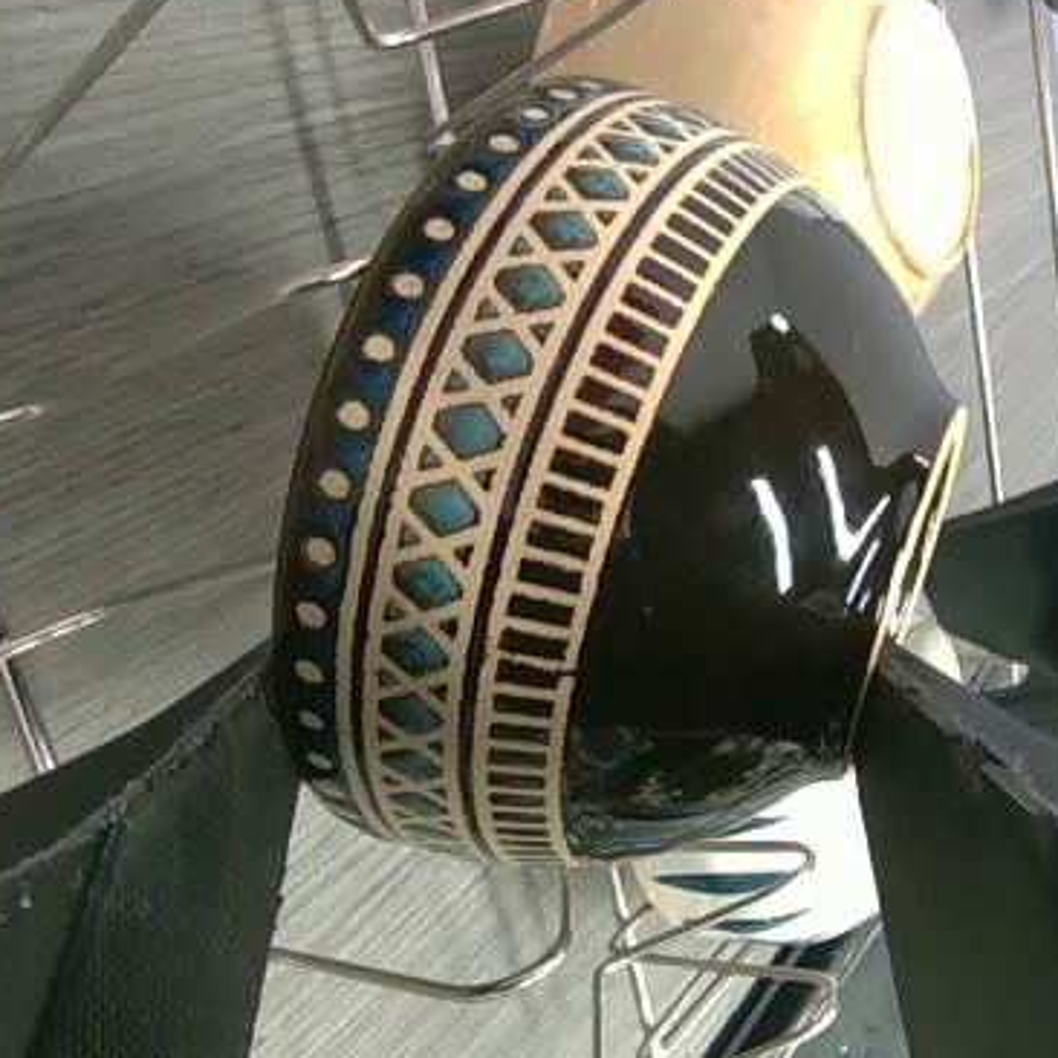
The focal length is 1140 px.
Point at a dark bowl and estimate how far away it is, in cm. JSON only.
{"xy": [628, 455], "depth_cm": 11.3}
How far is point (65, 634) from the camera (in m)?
0.19
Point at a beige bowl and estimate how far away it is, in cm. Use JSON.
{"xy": [776, 30], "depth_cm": 19.2}
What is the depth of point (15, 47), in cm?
18.1
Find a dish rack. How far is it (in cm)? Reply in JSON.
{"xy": [660, 975], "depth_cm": 32.6}
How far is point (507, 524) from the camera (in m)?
0.11
